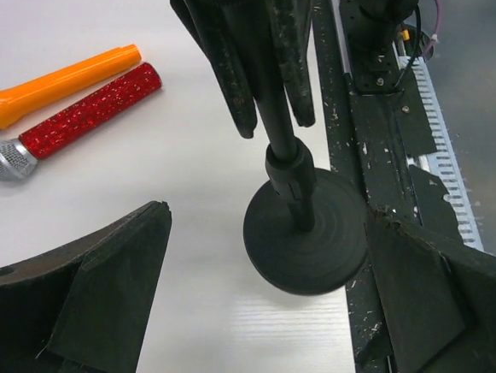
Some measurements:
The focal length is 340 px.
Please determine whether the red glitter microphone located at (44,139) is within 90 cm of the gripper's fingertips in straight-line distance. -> yes
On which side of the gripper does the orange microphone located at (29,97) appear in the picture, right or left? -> left
